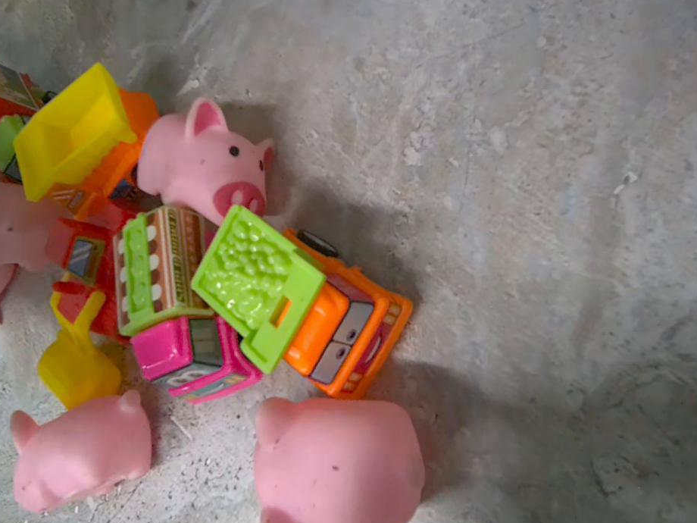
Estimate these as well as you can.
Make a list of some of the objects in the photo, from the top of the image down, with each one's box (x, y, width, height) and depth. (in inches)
- orange toy truck: [48, 89, 110, 132]; 6.9 in
- pink pig toy: [137, 98, 136, 126]; 5.5 in
- orange toy truck: [284, 230, 128, 169]; 4.6 in
- pink toy truck: [132, 317, 132, 87]; 5.2 in
- pink pig toy: [11, 390, 141, 123]; 6.2 in

